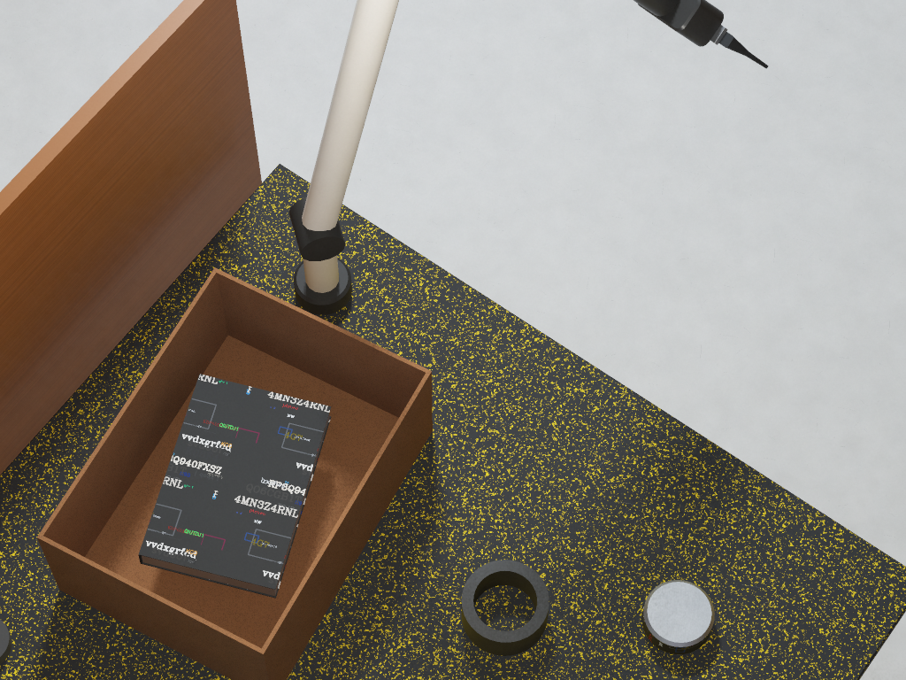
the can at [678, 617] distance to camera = 2.7 metres
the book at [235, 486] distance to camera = 2.7 metres
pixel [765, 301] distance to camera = 3.6 metres
